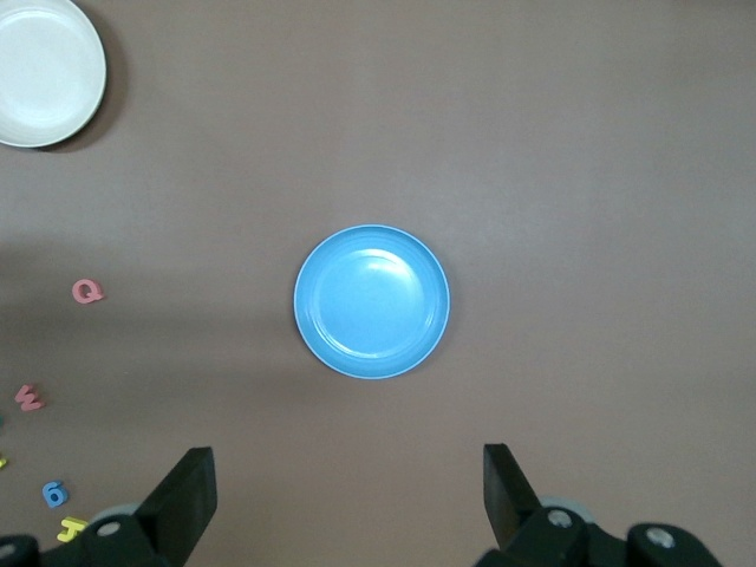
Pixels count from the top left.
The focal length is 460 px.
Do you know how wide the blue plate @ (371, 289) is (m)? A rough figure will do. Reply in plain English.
0.20 m or so.
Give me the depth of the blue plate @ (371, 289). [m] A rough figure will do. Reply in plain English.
That's 0.60 m.
